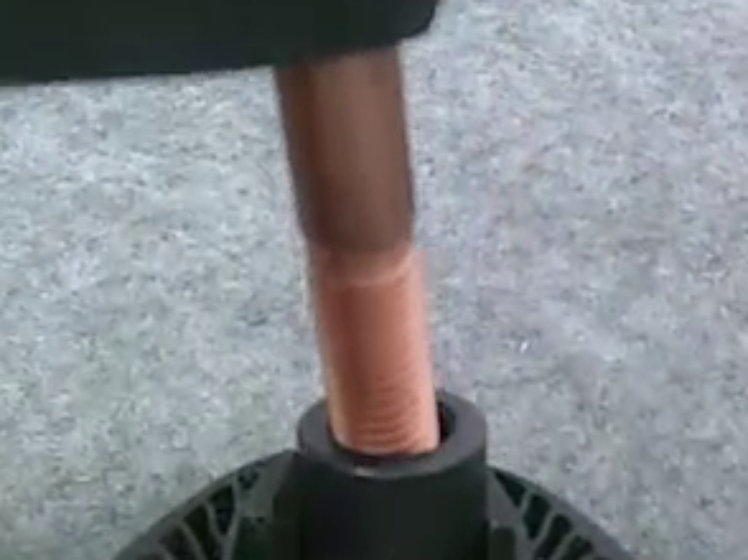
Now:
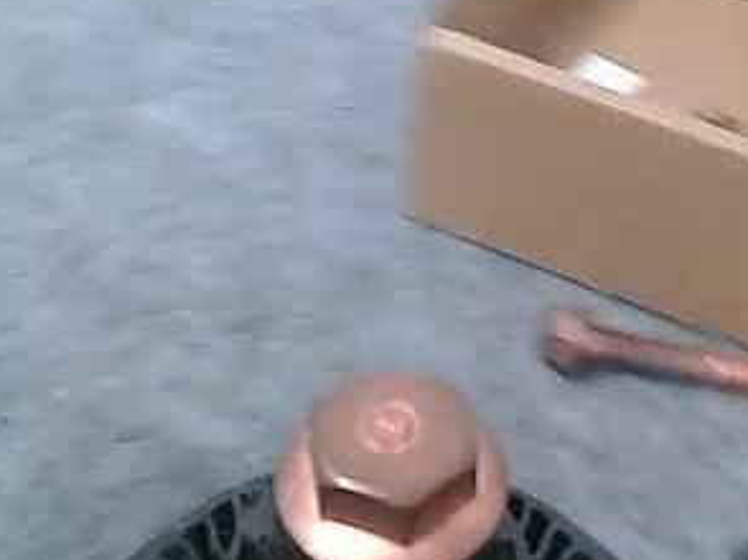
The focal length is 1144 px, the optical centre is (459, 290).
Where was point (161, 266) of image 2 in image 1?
[557, 173]
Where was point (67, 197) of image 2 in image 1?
[474, 93]
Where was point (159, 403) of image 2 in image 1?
[544, 309]
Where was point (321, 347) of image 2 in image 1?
[710, 281]
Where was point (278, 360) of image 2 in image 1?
[665, 286]
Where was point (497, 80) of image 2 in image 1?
out of view
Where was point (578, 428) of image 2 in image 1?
out of view
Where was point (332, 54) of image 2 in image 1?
out of view
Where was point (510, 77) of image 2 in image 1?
out of view
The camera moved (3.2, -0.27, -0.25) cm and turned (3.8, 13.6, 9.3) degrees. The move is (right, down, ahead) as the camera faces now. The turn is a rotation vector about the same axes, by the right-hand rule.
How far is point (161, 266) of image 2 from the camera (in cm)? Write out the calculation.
In image 1: (557, 173)
Lens distortion: small
With the camera's turn undone = (557, 173) rotated by (-3.8, -13.6, -9.3) degrees = (271, 256)
Disparity in x = 271 - 161 = 110 px
Pixels from centre = 271 - 459 = -188 px
Depth = (focal length * move right - pixels from centre * move ahead) / disparity = (1144 * 3.2 - (-188) * (-0.25)) / 110 = (3660.8 - 47) / 110 = 3613.8 / 110 = 32.9 cm
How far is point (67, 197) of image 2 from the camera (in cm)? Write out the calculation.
In image 1: (474, 93)
Lens distortion: small
With the camera's turn undone = (474, 93) rotated by (-3.8, -13.6, -9.3) degrees = (173, 188)
Disparity in x = 173 - 67 = 106 px
Pixels from centre = 173 - 459 = -286 px
Depth = (focal length * move right - pixels from centre * move ahead) / disparity = (1144 * 3.2 - (-286) * (-0.25)) / 106 = (3660.8 - 71.5) / 106 = 3589.3 / 106 = 33.9 cm
